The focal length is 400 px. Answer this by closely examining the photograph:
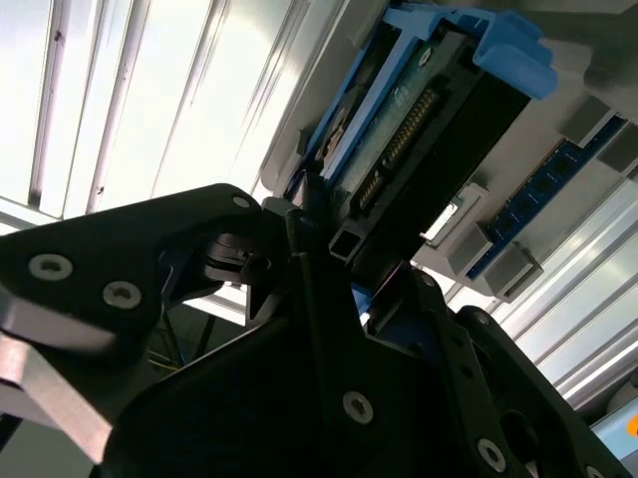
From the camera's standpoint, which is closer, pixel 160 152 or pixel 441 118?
pixel 441 118

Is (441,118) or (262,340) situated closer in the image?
(262,340)

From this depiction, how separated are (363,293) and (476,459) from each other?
0.061 m

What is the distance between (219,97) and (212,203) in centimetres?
16.8

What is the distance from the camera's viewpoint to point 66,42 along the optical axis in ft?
0.760

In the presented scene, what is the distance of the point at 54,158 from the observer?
0.887ft

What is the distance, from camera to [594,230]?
291mm

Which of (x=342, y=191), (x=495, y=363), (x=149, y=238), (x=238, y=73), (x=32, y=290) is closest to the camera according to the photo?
(x=32, y=290)

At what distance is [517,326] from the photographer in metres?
0.343

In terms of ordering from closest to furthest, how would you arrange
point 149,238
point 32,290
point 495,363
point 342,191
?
point 32,290 → point 149,238 → point 495,363 → point 342,191

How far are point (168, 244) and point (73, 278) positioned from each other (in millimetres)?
22

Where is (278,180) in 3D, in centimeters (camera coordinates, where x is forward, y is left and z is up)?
(25.9, 2.5, 3.7)

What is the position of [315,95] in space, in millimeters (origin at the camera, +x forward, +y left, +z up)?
(238, 1, 86)

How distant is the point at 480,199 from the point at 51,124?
28.7 cm

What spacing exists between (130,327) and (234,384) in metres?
0.019

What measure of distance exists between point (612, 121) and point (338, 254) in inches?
8.01

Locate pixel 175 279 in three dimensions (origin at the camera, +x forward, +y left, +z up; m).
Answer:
(0.094, 0.034, -0.010)

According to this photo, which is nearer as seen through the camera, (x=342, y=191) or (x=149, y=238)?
(x=149, y=238)

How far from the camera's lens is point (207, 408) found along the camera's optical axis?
6.1 centimetres

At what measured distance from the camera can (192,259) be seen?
10.0 centimetres

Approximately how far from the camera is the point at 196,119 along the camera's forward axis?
254 mm

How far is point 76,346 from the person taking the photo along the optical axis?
0.062 m

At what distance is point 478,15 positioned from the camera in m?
0.097
